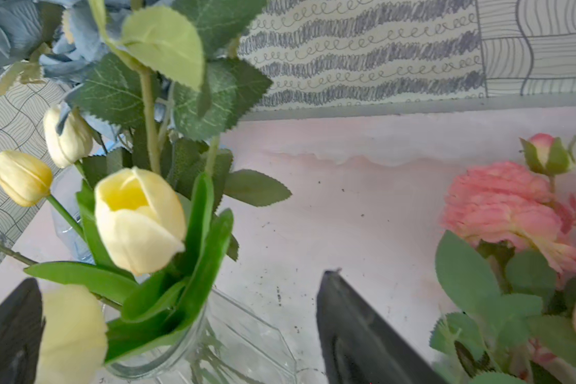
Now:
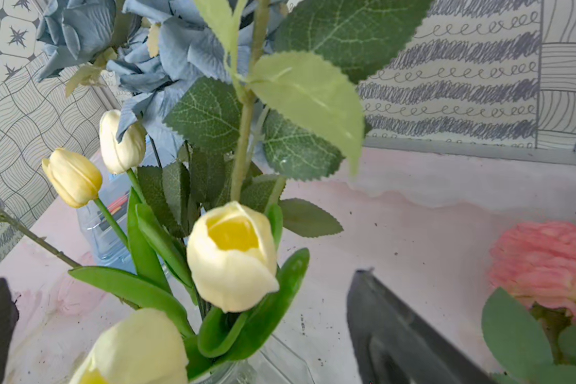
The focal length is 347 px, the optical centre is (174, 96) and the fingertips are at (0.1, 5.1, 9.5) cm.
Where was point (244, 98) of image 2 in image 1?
[133, 65]
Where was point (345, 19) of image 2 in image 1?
out of view
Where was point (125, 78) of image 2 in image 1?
[50, 68]
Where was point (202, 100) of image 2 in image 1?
[107, 76]
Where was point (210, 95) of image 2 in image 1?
[115, 70]
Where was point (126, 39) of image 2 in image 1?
[53, 31]
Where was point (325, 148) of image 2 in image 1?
[221, 105]
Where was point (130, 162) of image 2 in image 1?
[75, 154]
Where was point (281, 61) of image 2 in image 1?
[143, 19]
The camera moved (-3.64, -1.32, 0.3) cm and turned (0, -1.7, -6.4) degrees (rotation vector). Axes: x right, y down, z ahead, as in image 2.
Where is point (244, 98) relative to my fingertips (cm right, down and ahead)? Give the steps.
Match in image 1: (133, 65)
Lens distortion: small
With the camera's turn undone = (133, 65) rotated by (0, 1.7, 6.4) degrees = (147, 61)
Shift in x = 147 − 244 = -97 px
Pixels from centre = 147 − 174 = -27 px
Depth = (focal length × move right − pixels from centre × move ahead) ÷ shift = (347 × (-3.64) − (-27) × 0.3) ÷ (-97) = (-1263.08 − (-8.1)) ÷ (-97) = -1254.98 ÷ (-97) = 12.9 cm
Right of the camera = (x − centre x) × depth ÷ focal length = (244 − 174) × 12.9 ÷ 347 = 2.6 cm
Down from the camera = (y − centre y) × depth ÷ focal length = (98 − 96) × 12.9 ÷ 347 = 0.1 cm
Offset = (right, down, depth) − fingertips = (2.6, 0.1, 12.9) − (0.1, 5.1, 9.5) = (2.5, -5.0, 3.4) cm
Between the fingers? no
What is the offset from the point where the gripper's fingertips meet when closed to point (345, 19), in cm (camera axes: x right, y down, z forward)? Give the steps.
Match in image 1: out of view, so can't triangulate
Depth ≈ 13.3 cm
Right of the camera ≈ 6.6 cm
Down from the camera ≈ -2.8 cm
Offset = (right, down, depth) − fingertips = (6.6, -2.8, 13.3) − (0.1, 5.1, 9.5) = (6.5, -7.9, 3.8) cm
Between the fingers? no
